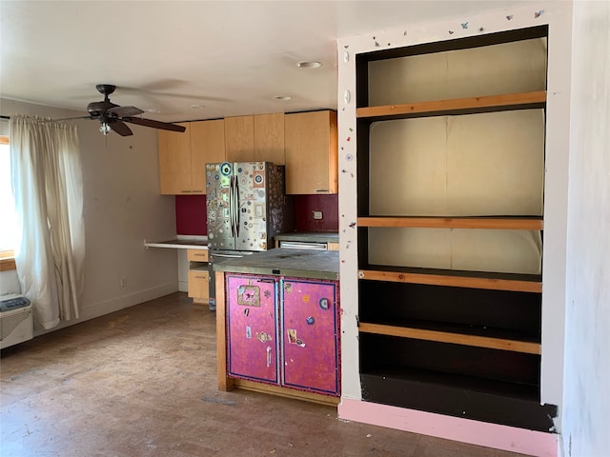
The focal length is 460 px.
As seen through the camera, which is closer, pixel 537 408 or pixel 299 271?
pixel 537 408

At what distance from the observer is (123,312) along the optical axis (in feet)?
17.6

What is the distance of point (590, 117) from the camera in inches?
63.1

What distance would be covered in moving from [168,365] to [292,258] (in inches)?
56.7

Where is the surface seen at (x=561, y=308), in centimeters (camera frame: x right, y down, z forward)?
(130, 41, 230)

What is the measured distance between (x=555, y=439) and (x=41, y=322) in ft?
14.2

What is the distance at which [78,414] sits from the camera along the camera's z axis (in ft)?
9.65

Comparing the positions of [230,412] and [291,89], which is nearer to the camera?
[230,412]

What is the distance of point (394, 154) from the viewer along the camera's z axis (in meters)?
2.84

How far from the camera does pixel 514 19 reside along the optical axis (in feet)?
7.54

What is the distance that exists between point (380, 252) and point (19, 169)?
3432 millimetres

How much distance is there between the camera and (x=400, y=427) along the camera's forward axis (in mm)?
2688

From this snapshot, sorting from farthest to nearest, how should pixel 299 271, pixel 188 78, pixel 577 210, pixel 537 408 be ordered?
1. pixel 188 78
2. pixel 299 271
3. pixel 537 408
4. pixel 577 210

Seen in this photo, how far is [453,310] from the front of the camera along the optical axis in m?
2.76

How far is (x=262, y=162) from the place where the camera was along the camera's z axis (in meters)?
4.97

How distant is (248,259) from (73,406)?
1518mm

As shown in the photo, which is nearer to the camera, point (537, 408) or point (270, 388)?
point (537, 408)

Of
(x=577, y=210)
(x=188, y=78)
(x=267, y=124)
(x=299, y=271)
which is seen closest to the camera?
(x=577, y=210)

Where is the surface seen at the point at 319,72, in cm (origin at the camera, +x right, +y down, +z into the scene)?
(11, -120, 349)

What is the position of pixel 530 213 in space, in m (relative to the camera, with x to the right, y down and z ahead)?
(1.27, -0.08, 2.56)

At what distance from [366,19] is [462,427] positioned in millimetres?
2292

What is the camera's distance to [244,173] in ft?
16.7

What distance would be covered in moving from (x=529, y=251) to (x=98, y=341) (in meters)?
3.83
